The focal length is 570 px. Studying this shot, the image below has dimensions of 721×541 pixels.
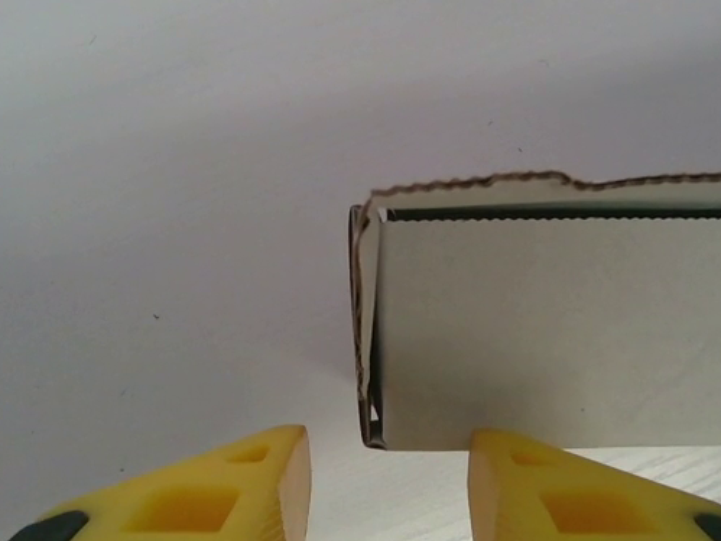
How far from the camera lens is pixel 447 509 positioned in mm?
182

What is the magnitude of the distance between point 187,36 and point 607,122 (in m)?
0.15

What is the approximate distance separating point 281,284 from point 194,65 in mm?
81

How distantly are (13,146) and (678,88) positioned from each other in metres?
0.23

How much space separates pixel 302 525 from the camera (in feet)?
0.29

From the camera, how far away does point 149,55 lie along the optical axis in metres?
0.19

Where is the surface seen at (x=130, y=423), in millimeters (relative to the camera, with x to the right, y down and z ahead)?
(-72, 47, 183)

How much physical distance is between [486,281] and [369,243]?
0.058ft

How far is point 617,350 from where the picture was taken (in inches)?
3.34

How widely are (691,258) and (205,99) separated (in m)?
0.16

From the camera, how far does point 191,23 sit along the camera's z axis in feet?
0.64

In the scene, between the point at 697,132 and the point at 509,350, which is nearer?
the point at 509,350

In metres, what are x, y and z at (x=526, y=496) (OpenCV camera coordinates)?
(0.020, 0.027, 0.069)

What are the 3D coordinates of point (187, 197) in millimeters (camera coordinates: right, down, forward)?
(-57, -24, 189)

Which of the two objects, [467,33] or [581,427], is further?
[467,33]

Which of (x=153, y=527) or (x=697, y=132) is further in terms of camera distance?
(x=697, y=132)

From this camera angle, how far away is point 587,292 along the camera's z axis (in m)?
0.08

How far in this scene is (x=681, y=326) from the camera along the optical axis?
0.08 meters

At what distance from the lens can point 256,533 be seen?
6.3cm

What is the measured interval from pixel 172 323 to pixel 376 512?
0.290 feet

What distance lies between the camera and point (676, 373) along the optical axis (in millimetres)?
86
